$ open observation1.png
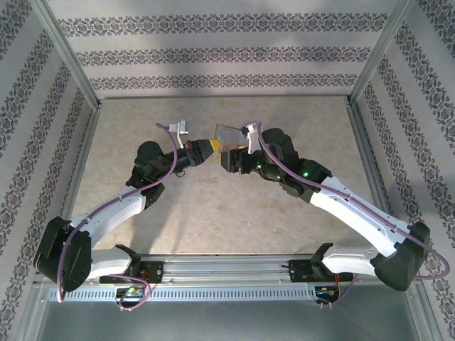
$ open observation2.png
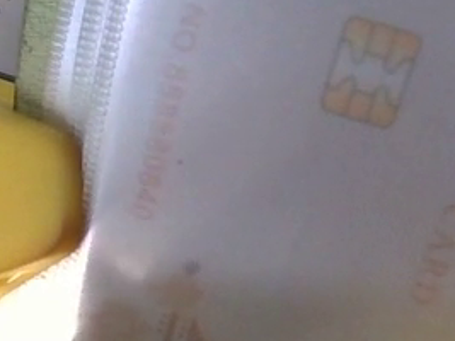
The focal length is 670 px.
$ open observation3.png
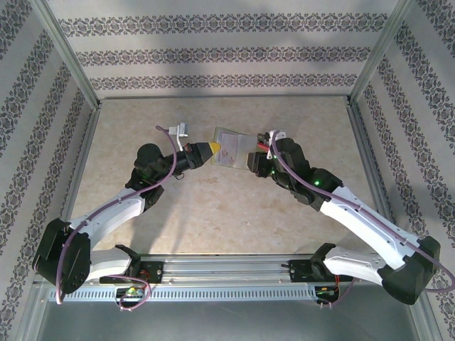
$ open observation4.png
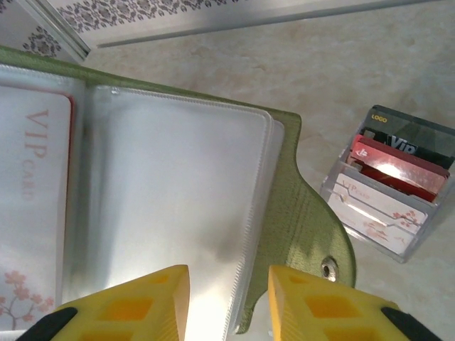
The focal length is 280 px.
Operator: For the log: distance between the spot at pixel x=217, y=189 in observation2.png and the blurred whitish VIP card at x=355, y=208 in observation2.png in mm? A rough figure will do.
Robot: roughly 17 mm
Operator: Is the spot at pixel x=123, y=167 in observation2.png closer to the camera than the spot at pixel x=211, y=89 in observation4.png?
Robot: yes
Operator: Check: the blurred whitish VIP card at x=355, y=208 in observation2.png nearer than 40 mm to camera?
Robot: no
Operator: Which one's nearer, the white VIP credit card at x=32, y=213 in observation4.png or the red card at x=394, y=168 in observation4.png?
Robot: the white VIP credit card
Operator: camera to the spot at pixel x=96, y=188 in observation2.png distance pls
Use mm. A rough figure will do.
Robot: roughly 85 mm
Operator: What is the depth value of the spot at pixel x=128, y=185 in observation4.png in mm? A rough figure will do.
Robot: roughly 100 mm
